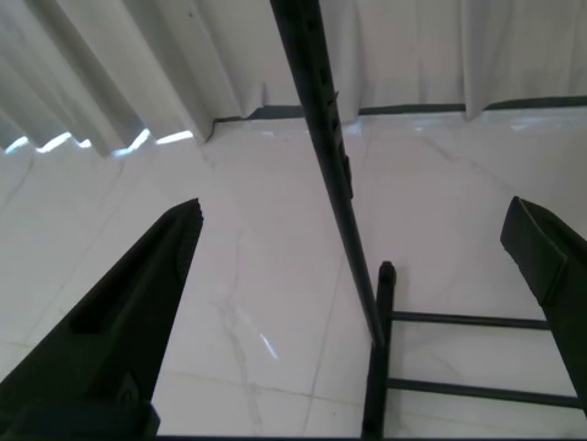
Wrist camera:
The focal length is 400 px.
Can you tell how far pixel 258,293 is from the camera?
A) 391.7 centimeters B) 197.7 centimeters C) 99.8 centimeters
C
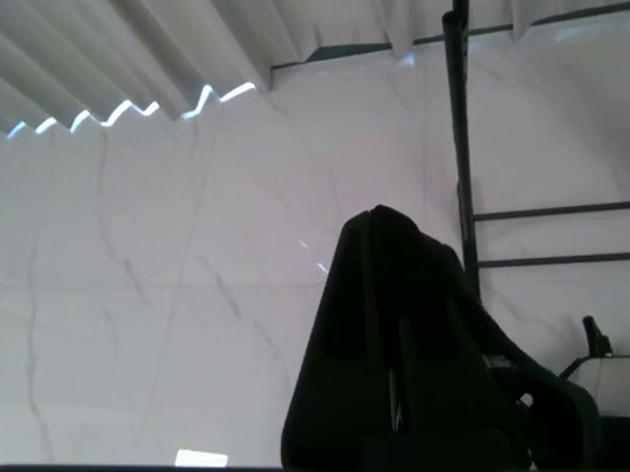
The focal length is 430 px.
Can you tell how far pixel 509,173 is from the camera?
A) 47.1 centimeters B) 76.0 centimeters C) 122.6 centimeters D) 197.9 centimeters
C
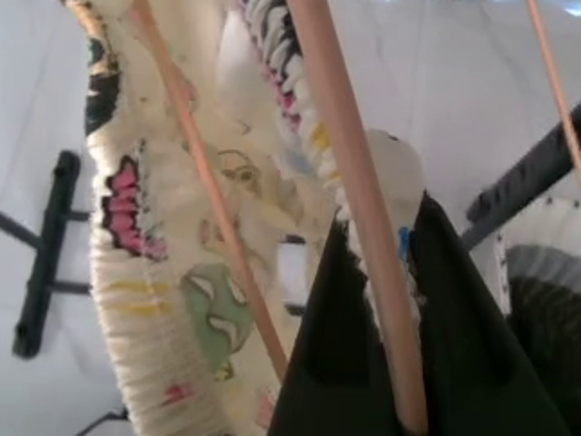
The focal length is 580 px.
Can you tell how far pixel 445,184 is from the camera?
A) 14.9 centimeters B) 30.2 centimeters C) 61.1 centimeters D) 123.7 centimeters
D
